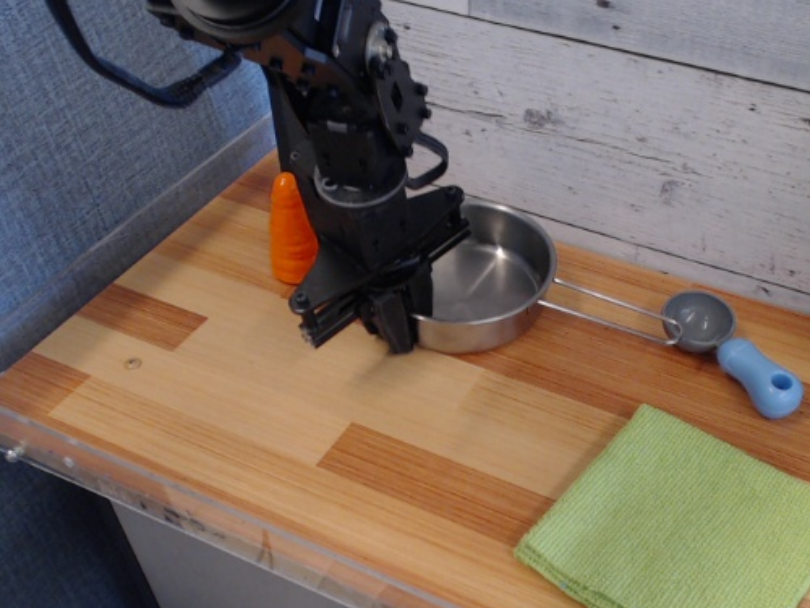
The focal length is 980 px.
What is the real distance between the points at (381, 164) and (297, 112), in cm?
3.9
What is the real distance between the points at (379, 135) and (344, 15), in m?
0.068
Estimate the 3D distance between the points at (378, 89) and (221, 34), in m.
0.081
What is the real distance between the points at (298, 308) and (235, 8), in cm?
16.9
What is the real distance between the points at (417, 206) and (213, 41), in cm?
15.1
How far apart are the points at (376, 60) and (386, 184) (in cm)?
6.5
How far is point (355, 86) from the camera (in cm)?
35.7
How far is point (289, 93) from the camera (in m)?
0.386
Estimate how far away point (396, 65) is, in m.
0.379
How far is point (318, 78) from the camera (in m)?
0.357
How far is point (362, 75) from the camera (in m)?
0.359
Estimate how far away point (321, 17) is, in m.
0.331
